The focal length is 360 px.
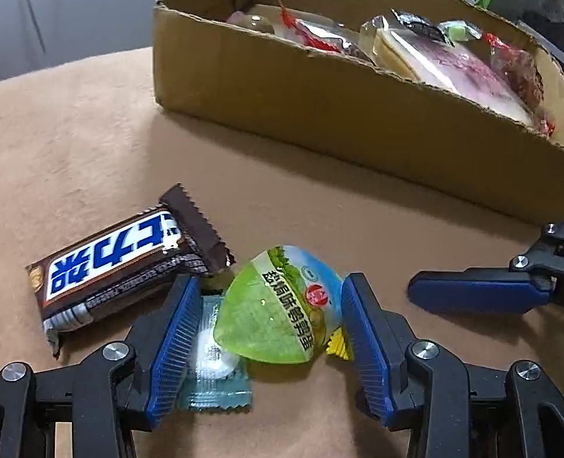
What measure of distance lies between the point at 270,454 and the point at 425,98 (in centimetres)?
14.3

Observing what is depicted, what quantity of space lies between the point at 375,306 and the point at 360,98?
0.276 ft

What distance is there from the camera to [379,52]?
0.670 feet

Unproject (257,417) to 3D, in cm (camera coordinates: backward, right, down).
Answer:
(-11.1, -0.8, 6.5)

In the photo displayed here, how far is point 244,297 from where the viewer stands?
4.29 inches

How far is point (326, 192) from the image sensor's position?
168 millimetres

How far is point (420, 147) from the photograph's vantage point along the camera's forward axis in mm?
156

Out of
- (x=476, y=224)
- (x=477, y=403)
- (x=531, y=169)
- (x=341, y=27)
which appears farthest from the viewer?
(x=341, y=27)

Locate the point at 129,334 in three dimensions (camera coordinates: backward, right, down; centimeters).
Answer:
(-8.7, -4.0, 2.9)

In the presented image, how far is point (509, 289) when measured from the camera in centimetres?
11.5

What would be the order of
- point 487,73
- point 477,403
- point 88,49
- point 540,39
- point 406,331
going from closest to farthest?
1. point 477,403
2. point 406,331
3. point 487,73
4. point 88,49
5. point 540,39

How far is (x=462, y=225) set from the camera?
6.83 inches

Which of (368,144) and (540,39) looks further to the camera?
(540,39)

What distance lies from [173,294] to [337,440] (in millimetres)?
76

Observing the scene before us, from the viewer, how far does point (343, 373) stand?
12.4cm

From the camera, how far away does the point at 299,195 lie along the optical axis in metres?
0.165

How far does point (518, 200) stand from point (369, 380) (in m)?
0.147

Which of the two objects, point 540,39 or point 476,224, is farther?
point 540,39

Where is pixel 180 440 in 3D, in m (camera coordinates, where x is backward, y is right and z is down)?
(-0.102, -0.033, 0.071)

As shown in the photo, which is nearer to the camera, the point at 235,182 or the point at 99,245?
the point at 99,245

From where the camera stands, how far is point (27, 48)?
45.7 cm

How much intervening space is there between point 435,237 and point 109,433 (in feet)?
0.519

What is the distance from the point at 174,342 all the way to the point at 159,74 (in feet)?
0.427
